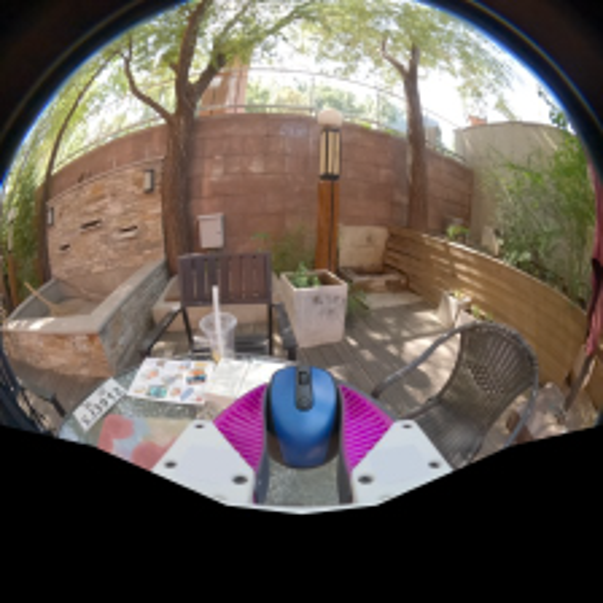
From the look of it, point (278, 168) is 2.89 m from the camera.
The distance from the camera to point (456, 168) comes out to 3.50 m.
Point (270, 214) lies at roughly 3.12 m from the camera.
Point (432, 332) appears at a camera distance of 2.13 m.
From where the picture was taken, point (378, 302) is about 2.74 m away.
In camera coordinates, point (445, 359) has a depth of 1.72 m.
